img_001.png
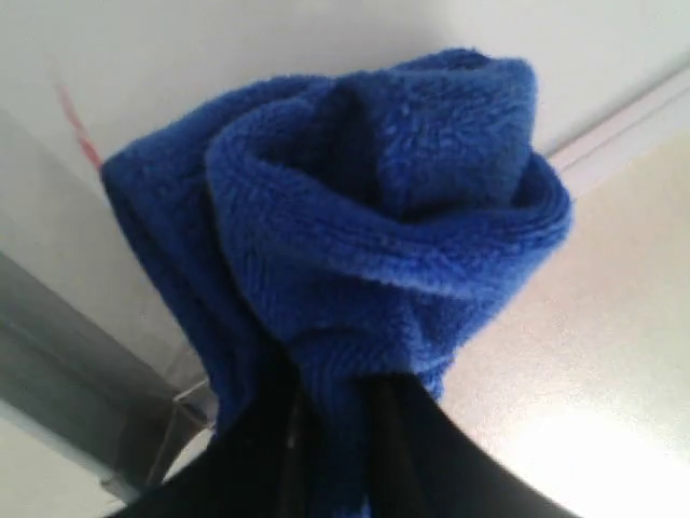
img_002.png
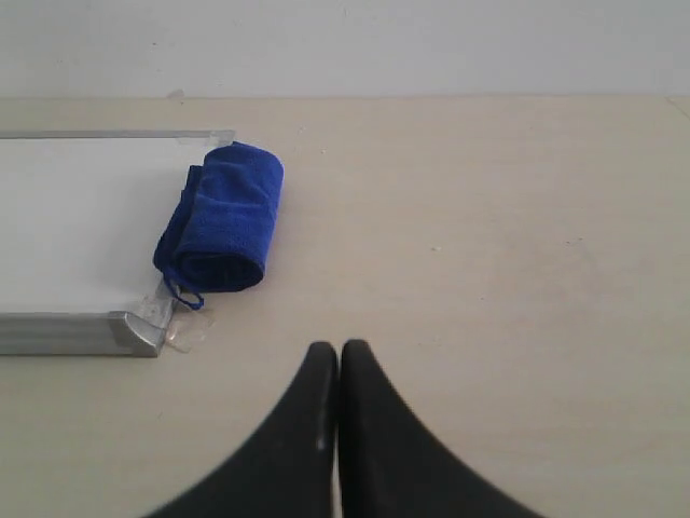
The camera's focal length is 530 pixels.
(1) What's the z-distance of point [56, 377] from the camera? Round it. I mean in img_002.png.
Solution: 0.33 m
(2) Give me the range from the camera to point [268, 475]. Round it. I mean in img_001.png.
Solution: 0.07 m
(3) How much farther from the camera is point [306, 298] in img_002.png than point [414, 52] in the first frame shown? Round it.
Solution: 0.26 m
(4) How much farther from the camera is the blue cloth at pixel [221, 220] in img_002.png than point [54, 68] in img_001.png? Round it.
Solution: 0.27 m
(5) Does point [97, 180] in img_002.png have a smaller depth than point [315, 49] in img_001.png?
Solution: no
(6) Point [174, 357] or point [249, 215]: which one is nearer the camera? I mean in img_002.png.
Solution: point [174, 357]
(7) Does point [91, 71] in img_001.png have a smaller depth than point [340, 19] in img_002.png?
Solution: yes
